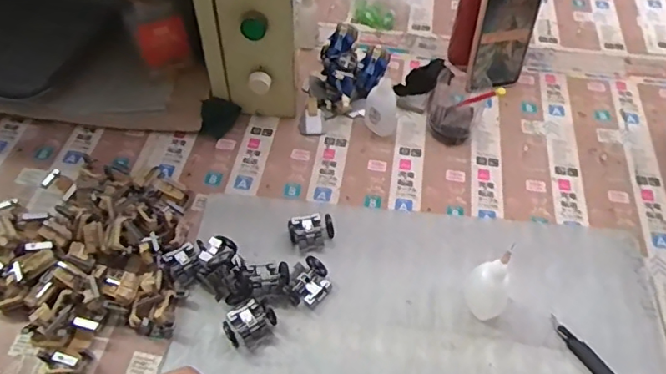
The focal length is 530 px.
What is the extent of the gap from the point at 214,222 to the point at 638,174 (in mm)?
508

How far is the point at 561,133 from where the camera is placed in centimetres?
68.2

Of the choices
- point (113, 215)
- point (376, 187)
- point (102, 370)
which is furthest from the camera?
point (376, 187)

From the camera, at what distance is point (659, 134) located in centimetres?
67.4

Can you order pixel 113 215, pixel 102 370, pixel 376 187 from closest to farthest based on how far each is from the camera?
1. pixel 102 370
2. pixel 113 215
3. pixel 376 187

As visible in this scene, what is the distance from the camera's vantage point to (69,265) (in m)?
0.508

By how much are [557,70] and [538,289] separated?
13.91 inches

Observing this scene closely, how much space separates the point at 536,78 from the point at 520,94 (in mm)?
41

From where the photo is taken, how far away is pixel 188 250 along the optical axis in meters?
0.558

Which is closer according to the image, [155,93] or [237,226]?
[237,226]

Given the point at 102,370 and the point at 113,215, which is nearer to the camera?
the point at 102,370

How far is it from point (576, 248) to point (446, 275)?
0.150 m

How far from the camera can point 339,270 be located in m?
0.554

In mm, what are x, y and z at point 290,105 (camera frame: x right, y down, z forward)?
(-54, -105, 680)

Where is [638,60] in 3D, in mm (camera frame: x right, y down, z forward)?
(438, -182, 760)

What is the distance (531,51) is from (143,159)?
0.561 meters

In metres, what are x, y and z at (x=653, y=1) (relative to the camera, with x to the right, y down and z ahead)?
(0.512, -0.296, 0.844)

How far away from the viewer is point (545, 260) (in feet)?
1.866

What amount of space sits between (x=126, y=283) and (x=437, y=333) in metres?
0.307

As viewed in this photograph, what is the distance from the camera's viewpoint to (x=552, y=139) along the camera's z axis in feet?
2.214

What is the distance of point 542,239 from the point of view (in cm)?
58.6

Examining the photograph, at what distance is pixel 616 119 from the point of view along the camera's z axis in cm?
69.3

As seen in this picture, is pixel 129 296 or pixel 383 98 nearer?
pixel 129 296
